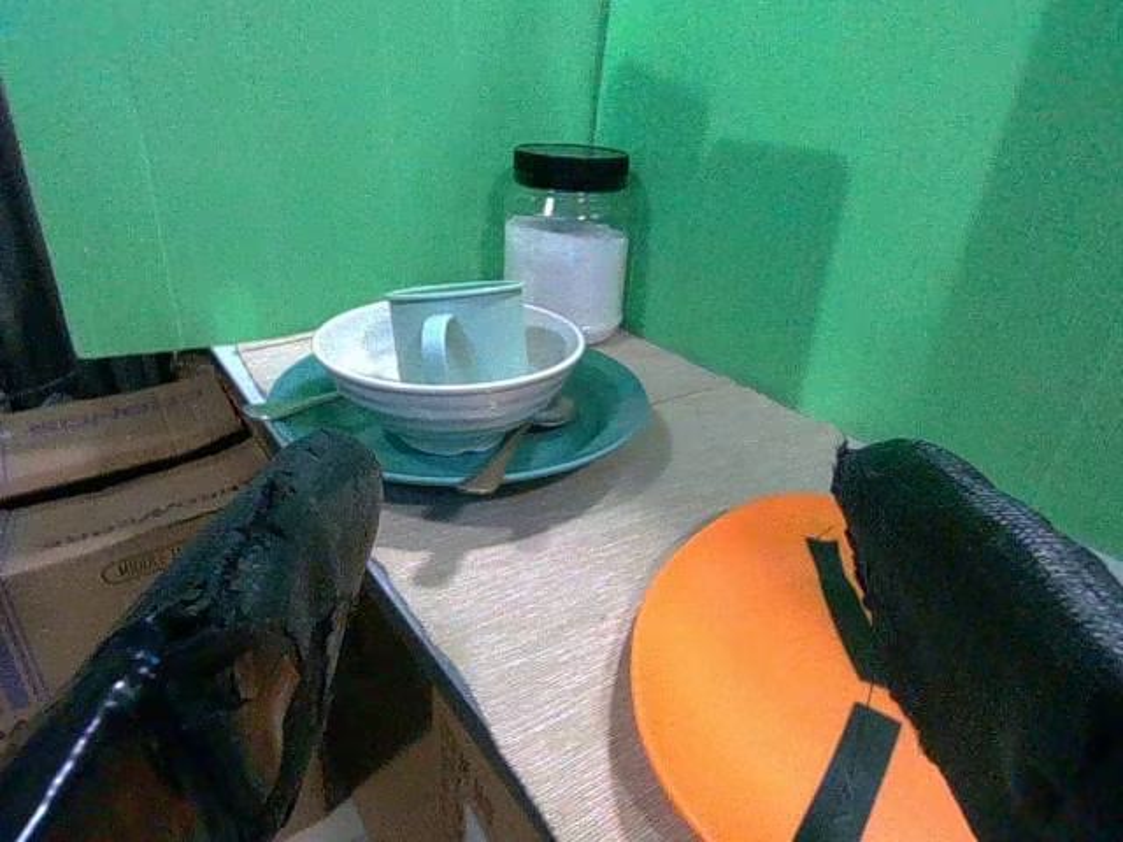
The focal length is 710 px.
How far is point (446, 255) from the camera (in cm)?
63.3
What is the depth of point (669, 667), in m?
0.27
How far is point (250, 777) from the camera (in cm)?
6.4
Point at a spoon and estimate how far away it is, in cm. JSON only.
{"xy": [478, 486], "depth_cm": 33.1}
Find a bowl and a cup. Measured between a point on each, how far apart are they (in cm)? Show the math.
Bowl: at (443, 420), depth ≈ 36.7 cm
Cup: at (458, 332), depth ≈ 37.9 cm
Gap in the image plane ≈ 4.7 cm
Depth gap = 37.9 - 36.7 = 1.2 cm
Distance = sqrt(gap in the image plane^2 + depth gap^2) = sqrt(4.7^2 + 1.2^2) = 4.9 cm
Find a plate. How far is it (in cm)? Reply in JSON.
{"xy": [615, 411], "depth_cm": 43.5}
